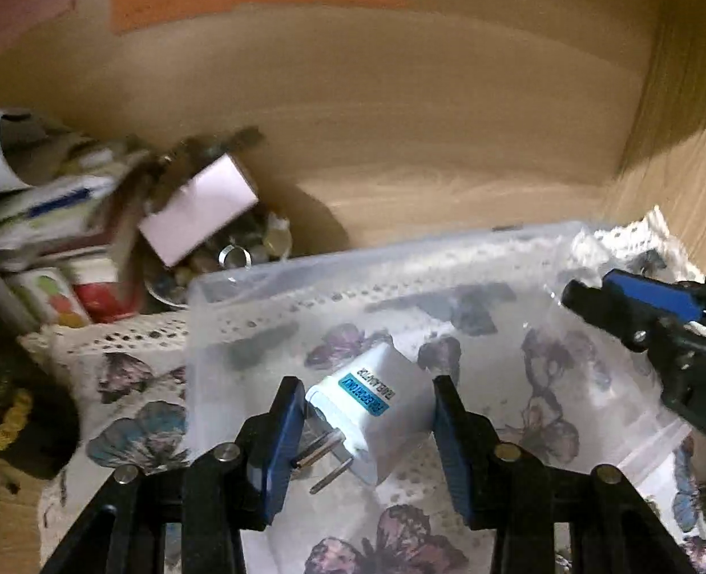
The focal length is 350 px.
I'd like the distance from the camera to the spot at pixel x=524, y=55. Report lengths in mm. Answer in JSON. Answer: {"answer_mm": 234}
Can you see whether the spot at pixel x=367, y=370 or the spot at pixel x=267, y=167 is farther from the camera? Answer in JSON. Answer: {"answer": "spot at pixel x=267, y=167"}
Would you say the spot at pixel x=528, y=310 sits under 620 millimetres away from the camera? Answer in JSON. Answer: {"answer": true}
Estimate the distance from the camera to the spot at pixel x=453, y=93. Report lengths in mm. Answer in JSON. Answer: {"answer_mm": 252}
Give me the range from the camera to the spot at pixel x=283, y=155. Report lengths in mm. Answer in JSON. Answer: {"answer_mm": 257}
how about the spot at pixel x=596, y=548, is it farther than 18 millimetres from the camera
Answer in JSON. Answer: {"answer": true}
